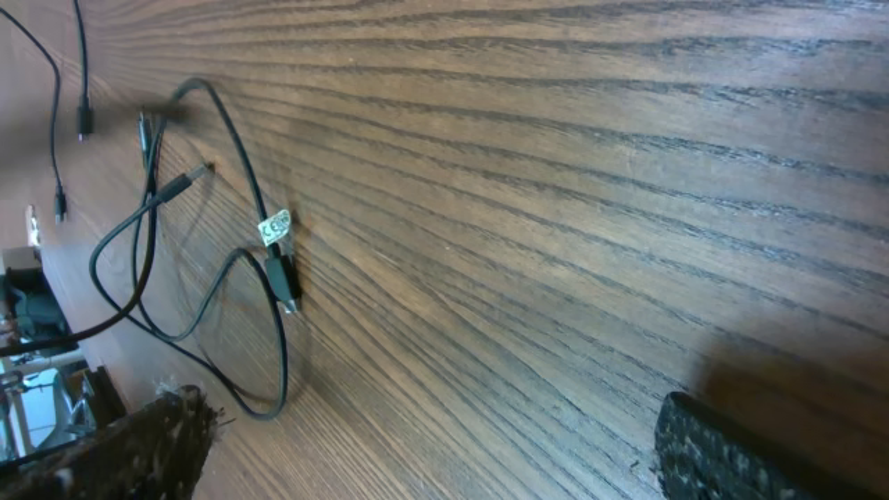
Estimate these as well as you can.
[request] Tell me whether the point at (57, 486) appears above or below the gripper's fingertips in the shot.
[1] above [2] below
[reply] 2
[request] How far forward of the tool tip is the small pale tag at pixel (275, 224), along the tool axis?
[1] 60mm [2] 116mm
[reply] 2
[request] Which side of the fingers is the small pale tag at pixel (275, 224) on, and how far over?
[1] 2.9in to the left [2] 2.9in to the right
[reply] 1
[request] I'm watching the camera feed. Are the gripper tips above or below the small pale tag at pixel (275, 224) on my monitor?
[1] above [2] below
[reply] 2
